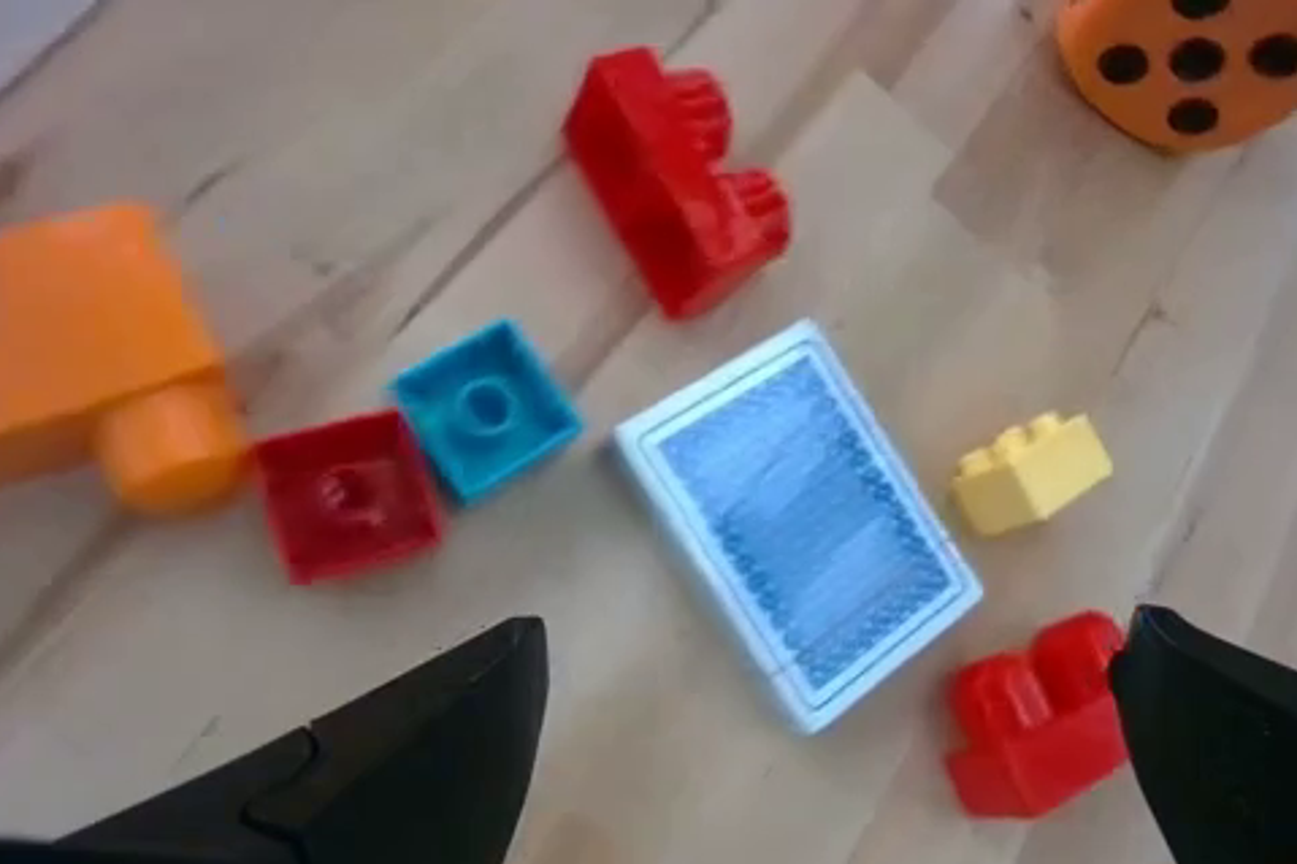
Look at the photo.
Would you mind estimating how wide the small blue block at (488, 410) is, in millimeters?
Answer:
33 millimeters or so.
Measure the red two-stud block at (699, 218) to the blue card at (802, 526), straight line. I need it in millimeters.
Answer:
approx 82 millimeters
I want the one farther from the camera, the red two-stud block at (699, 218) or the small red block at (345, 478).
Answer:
It would be the red two-stud block.
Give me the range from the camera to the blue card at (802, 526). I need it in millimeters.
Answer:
Approximately 227 millimeters.
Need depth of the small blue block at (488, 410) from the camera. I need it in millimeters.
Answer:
The depth is 205 millimeters.
